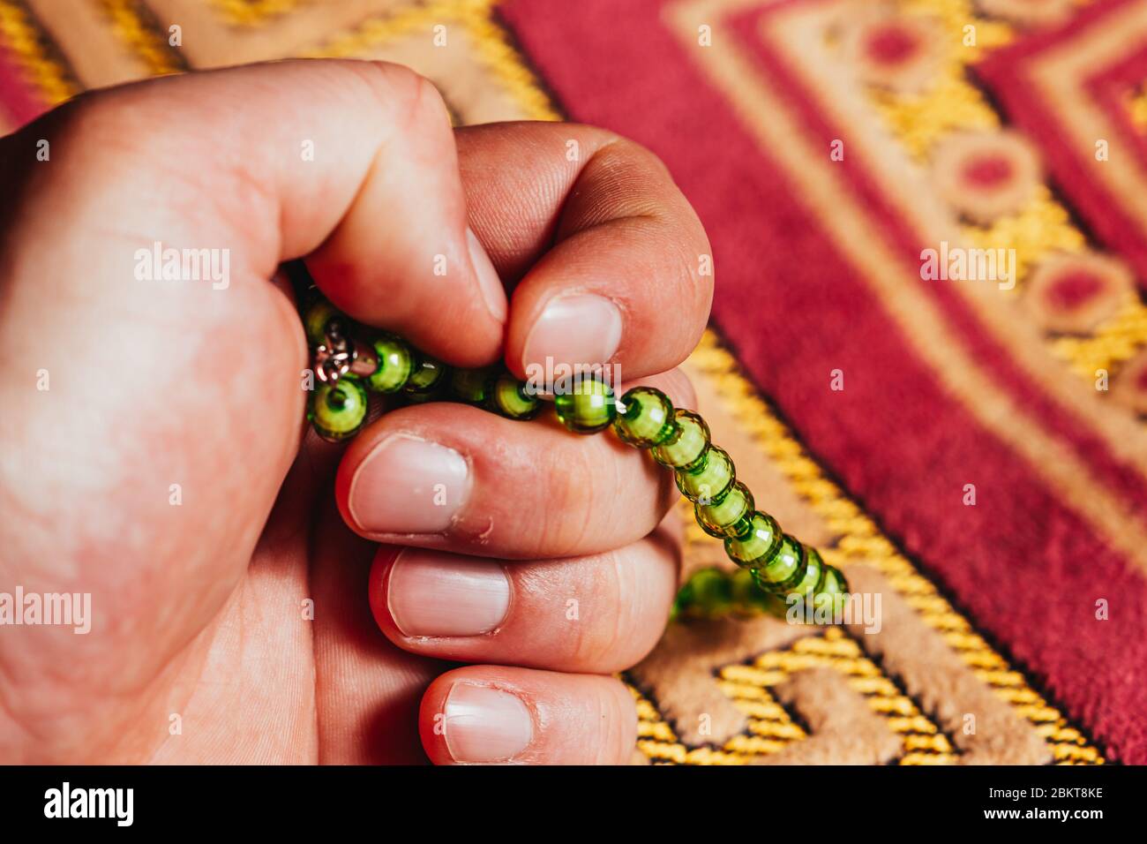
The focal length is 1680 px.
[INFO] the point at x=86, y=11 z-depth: 0.342 m
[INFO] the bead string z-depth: 0.232 m
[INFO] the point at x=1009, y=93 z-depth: 0.335 m
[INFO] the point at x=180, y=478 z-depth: 0.203 m
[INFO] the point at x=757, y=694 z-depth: 0.269 m
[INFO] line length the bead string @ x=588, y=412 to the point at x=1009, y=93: 0.149 m
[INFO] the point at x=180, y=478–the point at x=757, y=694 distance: 0.108 m
